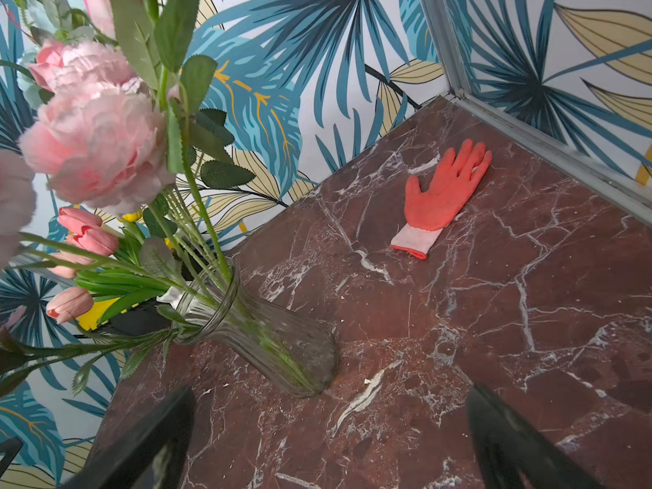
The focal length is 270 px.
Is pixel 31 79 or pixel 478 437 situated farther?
pixel 31 79

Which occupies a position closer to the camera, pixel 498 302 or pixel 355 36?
pixel 498 302

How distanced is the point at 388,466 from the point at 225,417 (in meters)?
0.308

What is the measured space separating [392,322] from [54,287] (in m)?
1.019

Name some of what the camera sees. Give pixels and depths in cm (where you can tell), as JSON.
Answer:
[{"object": "clear ribbed glass vase", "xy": [265, 334]}, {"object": "red glove", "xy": [445, 195], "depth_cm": 46.1}]

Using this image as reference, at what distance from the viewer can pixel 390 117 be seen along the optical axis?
0.713 metres

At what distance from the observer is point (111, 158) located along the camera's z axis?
153mm

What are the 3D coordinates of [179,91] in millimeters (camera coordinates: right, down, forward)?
(-103, -100, 193)

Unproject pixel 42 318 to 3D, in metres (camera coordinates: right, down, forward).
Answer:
(-0.801, 0.194, 0.783)

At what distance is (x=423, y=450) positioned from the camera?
29.7 cm

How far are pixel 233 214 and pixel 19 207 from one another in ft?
2.399

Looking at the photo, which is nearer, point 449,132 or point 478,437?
point 478,437

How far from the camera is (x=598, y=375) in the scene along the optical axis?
251 millimetres

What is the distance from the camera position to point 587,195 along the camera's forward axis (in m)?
0.339

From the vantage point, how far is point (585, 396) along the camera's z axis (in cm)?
24.9

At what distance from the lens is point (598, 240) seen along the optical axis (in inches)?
12.10

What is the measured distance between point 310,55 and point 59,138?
591 mm

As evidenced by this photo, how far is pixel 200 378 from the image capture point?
0.589 metres
